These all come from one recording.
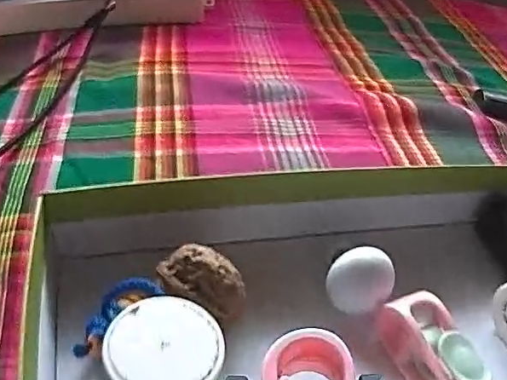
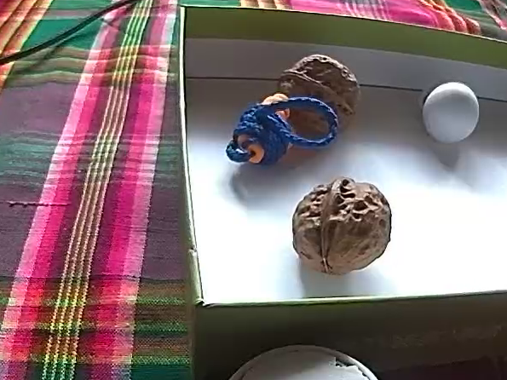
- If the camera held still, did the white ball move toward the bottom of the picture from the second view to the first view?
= yes
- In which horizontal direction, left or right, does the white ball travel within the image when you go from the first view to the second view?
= right
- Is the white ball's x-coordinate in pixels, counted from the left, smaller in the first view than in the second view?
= yes
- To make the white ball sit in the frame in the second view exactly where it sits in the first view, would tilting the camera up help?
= yes
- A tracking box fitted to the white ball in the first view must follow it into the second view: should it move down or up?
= up
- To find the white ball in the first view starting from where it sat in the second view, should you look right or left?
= left
